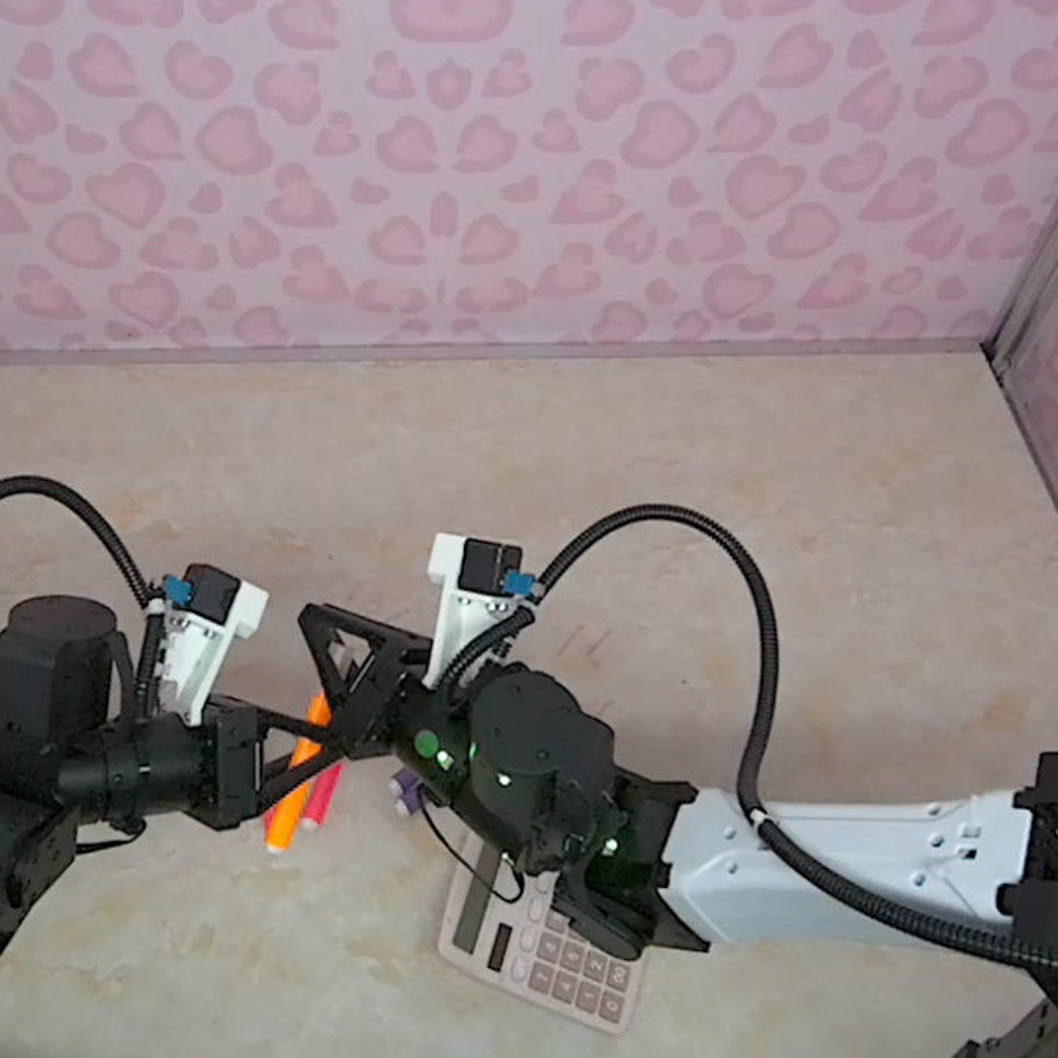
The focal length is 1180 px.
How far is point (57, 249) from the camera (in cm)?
116.7
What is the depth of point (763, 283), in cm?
121.1
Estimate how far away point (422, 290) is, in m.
1.207
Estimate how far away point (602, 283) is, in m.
1.205
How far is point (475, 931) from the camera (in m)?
0.828
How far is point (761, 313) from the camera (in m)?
1.240
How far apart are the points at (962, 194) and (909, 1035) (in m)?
0.741
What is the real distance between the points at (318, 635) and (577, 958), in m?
0.309
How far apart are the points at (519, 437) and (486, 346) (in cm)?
14.5
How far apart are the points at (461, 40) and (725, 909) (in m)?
0.725
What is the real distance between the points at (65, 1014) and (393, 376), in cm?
66.0
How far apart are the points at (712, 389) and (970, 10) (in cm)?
40.8
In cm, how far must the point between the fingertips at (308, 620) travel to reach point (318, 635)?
1.2
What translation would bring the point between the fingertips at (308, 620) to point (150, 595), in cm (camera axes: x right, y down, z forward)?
-8.7, -2.5, -7.4
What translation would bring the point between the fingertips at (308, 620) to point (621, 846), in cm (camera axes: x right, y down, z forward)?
17.5, 10.2, -13.1
